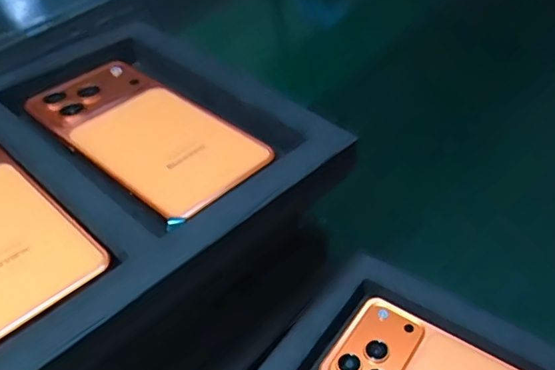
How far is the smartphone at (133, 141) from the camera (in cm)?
31.7
